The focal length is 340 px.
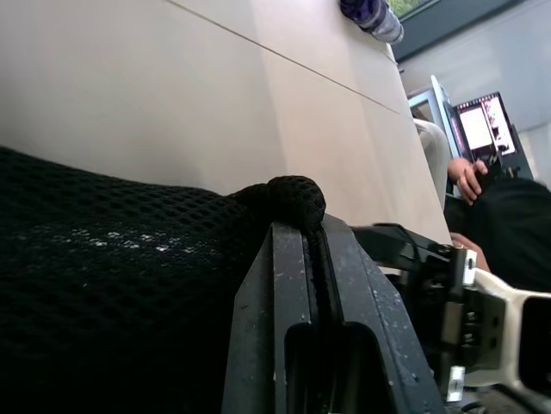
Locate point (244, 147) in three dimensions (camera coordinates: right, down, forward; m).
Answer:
(-0.018, -0.036, 0.201)

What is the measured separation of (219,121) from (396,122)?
0.379 metres

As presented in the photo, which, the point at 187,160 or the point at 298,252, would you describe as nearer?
the point at 298,252

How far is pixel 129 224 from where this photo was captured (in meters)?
0.085

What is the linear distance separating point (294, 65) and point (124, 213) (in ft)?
0.774

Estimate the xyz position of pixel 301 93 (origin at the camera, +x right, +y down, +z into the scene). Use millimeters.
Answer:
(22, -95, 279)

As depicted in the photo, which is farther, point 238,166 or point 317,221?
point 238,166

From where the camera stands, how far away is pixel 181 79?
0.172 m

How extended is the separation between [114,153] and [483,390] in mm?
210

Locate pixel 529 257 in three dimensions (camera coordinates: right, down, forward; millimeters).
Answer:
(653, 124, 855)

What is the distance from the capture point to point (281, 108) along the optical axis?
0.248 metres

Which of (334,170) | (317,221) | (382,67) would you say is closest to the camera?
(317,221)

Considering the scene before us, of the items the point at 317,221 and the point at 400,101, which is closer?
the point at 317,221

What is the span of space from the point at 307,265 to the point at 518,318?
0.135m

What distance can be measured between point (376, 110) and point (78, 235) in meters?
0.418

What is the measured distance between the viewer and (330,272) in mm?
67

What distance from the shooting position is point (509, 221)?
90.3 centimetres

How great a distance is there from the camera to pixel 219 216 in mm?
101

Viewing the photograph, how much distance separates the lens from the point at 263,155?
21.5cm

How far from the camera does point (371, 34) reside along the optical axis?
0.508m

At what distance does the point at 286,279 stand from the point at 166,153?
109 millimetres

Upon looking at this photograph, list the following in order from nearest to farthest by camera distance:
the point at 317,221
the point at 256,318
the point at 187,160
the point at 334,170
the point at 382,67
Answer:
the point at 256,318 < the point at 317,221 < the point at 187,160 < the point at 334,170 < the point at 382,67

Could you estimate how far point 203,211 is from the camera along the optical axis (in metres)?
0.100
